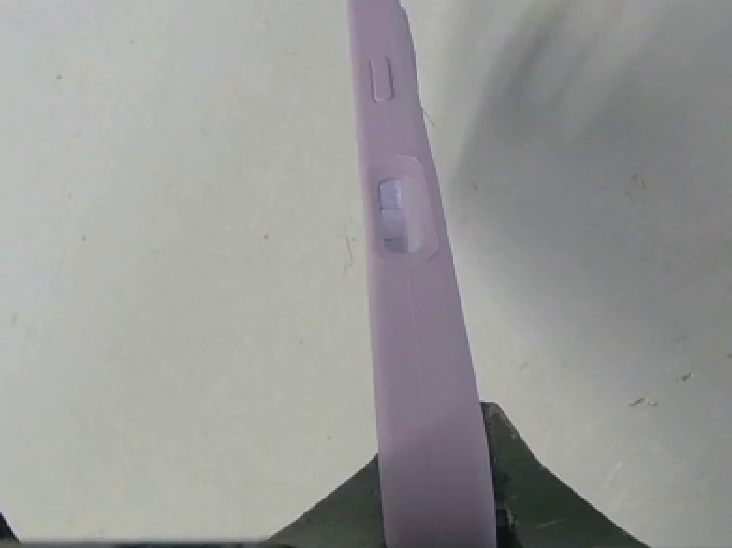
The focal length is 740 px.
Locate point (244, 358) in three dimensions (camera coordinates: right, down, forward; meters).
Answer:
(-0.049, 0.035, 0.304)

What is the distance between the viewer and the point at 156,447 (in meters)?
0.337

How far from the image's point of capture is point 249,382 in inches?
11.90

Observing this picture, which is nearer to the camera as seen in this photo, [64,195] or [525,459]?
[525,459]

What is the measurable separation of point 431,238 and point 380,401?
3.0 cm

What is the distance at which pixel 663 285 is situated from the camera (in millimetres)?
204

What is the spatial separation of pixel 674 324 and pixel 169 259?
8.50 inches

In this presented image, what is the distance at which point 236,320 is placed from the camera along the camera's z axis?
30.6 centimetres

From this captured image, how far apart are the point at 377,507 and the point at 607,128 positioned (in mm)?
162

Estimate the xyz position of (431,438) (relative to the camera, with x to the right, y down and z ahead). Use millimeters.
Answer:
(8, 19, 84)

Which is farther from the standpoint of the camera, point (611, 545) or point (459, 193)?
point (459, 193)

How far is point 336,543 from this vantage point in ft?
0.258

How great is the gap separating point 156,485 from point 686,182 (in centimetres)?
26.0

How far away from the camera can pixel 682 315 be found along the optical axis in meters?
0.201

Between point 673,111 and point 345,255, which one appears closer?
point 673,111

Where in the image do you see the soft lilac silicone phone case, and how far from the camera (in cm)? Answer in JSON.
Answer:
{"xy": [412, 311], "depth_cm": 9.8}

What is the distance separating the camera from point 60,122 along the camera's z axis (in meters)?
0.375

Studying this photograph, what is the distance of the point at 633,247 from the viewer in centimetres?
21.0
